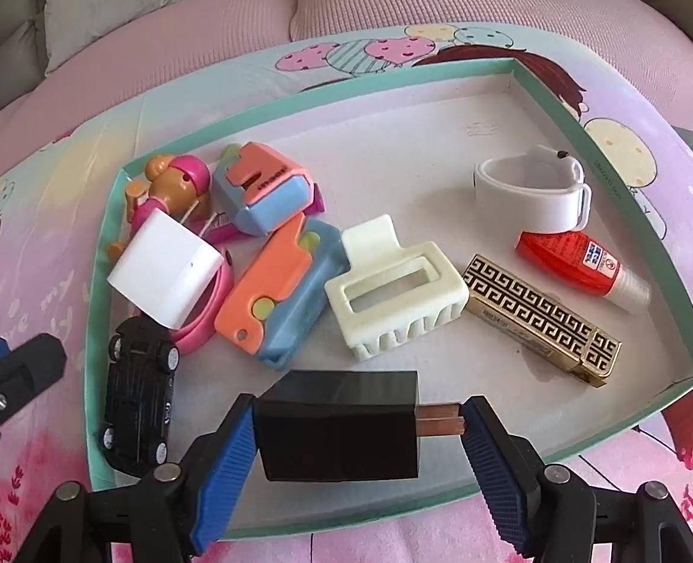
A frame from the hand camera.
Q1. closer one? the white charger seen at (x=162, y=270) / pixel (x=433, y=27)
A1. The white charger seen at (x=162, y=270).

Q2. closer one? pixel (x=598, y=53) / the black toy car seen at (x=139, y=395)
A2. The black toy car seen at (x=139, y=395).

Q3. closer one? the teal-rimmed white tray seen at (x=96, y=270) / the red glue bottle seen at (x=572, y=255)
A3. The red glue bottle.

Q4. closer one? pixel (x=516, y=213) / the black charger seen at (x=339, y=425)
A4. The black charger seen at (x=339, y=425).

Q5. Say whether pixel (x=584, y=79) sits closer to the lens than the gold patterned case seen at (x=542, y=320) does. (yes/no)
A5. No.

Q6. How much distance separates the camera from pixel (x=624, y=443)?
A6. 0.119 m.

